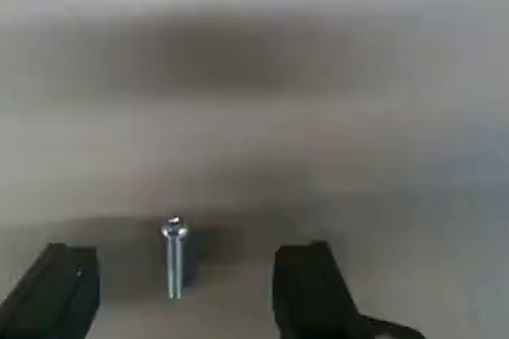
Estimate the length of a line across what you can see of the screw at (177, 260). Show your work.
Actual size ≈ 2.6 cm
Endpoints: (173, 216), (181, 293)
Apparent size = √((181 - 173)² + (293 - 216)²) = 77 px
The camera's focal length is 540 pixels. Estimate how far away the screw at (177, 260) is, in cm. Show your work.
Distance from the camera = focal length · actual size / apparent size = 540 · 2.6 / 77 = 18.2 cm
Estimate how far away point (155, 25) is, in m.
0.170
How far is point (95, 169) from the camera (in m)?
0.177
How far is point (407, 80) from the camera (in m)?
0.170
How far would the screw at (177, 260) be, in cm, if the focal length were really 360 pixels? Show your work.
Distance from the camera = focal length · actual size / apparent size = 360 · 2.6 / 77 = 12.2 cm
